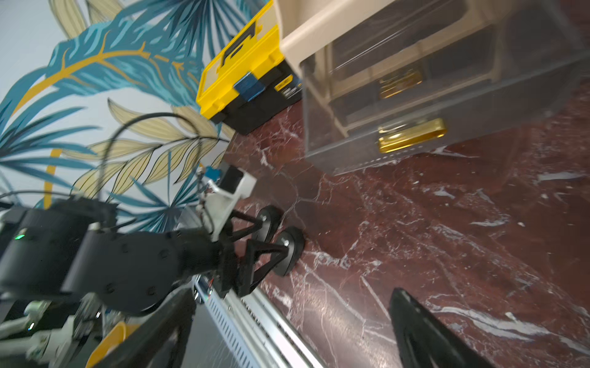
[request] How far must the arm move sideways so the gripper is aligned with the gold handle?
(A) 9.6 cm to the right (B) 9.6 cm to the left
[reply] A
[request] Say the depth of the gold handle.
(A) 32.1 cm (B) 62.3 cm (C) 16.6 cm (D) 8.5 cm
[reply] C
